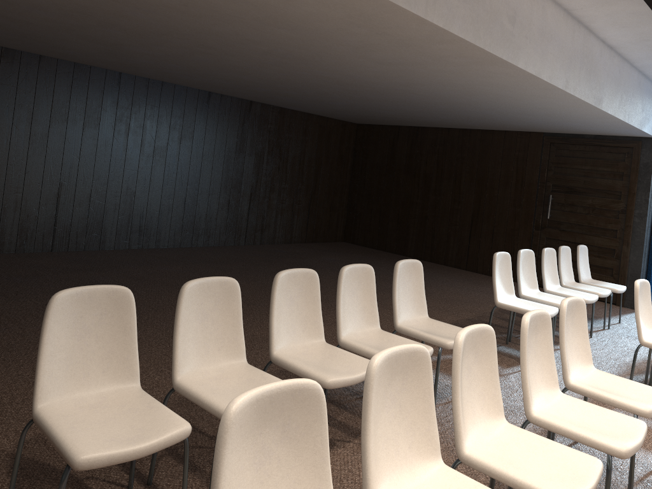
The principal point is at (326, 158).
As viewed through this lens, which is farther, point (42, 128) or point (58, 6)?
point (42, 128)

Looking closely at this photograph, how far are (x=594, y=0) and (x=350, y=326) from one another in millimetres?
3390

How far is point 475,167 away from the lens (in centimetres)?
969

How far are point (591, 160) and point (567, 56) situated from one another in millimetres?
3910

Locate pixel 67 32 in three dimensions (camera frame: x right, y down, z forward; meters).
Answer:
(-2.41, -1.17, 5.20)

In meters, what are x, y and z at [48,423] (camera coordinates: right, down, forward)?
(-1.00, 0.96, 2.01)

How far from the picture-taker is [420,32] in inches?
146

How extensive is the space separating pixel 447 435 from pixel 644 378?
2563mm

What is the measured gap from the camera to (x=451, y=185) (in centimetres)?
997

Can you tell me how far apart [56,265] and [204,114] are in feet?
10.5

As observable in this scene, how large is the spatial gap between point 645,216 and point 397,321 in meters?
5.72

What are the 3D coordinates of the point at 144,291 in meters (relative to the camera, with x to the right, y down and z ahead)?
(-1.87, 1.38, 5.76)

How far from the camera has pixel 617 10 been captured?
4.86 m

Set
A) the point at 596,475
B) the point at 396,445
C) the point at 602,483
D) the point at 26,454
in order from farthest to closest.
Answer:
the point at 602,483 → the point at 26,454 → the point at 596,475 → the point at 396,445

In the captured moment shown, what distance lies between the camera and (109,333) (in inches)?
93.5

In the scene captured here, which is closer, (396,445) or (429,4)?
(396,445)

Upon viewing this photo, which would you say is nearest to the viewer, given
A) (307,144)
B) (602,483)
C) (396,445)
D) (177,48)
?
(396,445)

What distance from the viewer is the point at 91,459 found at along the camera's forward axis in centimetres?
183

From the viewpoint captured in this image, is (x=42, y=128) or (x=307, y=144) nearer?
(x=42, y=128)

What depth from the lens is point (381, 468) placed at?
6.08ft

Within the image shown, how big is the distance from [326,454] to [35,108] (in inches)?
258

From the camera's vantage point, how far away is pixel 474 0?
378 cm

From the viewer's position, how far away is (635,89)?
692 cm
